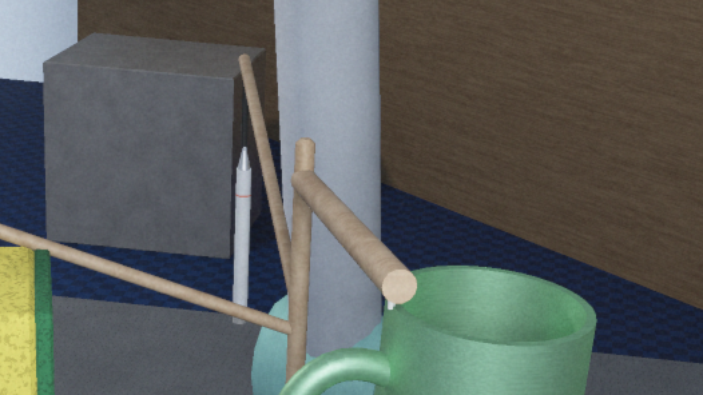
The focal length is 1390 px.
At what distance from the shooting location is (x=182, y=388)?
1.348m

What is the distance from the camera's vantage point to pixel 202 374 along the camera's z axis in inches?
54.35

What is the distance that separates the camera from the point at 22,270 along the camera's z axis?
52.2 centimetres

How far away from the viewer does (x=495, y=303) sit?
1.502 feet

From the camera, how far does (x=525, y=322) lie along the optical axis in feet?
1.494

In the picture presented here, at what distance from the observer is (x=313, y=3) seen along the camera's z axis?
0.955 meters

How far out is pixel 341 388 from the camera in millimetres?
1079

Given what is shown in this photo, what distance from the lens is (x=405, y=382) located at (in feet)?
1.352
